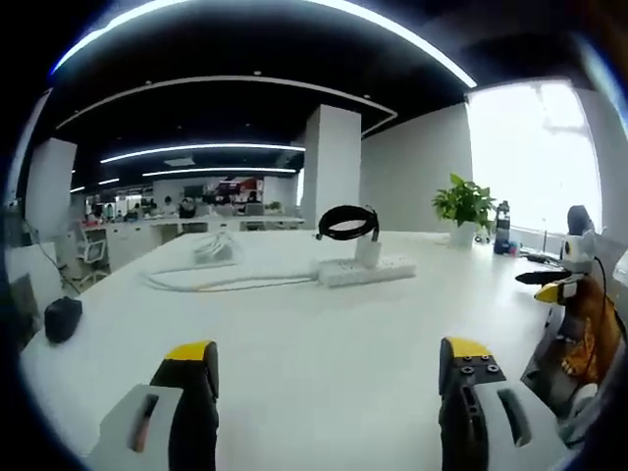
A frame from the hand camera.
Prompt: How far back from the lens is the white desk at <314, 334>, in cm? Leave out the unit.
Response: 19.7

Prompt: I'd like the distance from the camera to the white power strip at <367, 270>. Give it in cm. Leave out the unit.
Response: 35.2

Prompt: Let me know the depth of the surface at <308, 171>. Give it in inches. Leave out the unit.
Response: 121.4

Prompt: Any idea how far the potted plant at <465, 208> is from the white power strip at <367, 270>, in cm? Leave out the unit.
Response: 79.8

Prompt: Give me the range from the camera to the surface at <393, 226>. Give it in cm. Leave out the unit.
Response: 332.3

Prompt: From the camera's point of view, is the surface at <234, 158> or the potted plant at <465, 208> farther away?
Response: surface at <234, 158>

